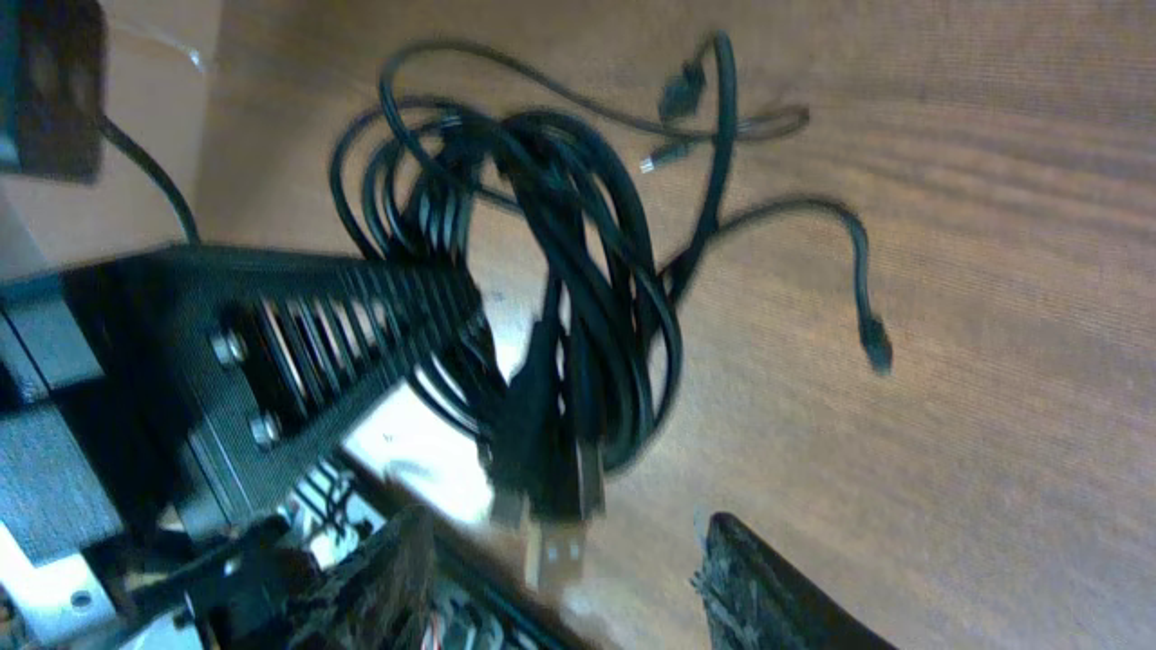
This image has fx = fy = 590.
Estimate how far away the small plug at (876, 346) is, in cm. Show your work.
Real size ≈ 2.7 cm
Edges: (866, 318), (886, 372)
Size in pixels = sqrt((886 - 866)^2 + (372 - 318)^2) = 58 px
Distance = focal length * real size / size in pixels = 590 * 2.7 / 58 = 27.5 cm
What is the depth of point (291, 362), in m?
0.14
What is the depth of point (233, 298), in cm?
13.1
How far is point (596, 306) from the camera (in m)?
0.14
